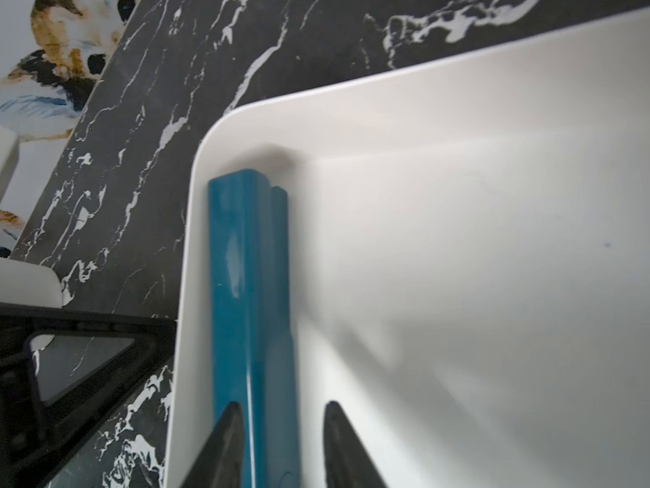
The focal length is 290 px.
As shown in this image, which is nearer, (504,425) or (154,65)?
(504,425)

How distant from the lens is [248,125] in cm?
12.2

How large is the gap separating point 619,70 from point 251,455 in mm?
166

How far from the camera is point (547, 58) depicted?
0.302ft

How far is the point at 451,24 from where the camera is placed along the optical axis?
0.451 ft

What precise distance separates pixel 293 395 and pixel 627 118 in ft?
0.510

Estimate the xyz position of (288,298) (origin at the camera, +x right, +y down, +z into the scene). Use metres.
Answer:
(-0.019, 0.025, 0.137)

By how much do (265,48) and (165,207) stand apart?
0.114 m

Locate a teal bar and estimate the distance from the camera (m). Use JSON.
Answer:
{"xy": [249, 280], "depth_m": 0.115}

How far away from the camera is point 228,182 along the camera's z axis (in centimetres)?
12.1

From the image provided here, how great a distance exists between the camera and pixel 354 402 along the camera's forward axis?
0.129 metres

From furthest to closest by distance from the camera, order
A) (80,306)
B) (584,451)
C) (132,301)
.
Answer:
(80,306), (132,301), (584,451)

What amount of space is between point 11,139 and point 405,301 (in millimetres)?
163

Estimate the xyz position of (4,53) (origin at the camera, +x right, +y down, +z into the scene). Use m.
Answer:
(-0.298, -0.165, 0.233)

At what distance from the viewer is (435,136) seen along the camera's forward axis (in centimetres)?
12.5

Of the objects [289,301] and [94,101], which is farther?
[94,101]

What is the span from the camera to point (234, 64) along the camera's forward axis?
17.9cm

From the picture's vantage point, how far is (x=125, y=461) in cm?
16.9
